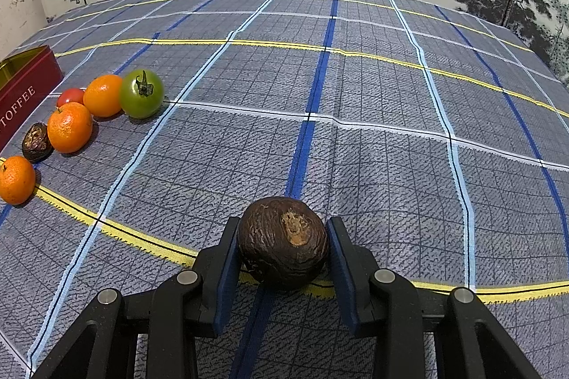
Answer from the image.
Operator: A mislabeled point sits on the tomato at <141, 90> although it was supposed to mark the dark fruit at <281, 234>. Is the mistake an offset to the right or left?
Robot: Left
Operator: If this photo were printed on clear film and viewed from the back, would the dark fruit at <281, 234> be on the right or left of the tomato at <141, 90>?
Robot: Left
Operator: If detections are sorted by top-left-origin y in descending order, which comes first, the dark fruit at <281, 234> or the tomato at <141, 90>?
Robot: The dark fruit
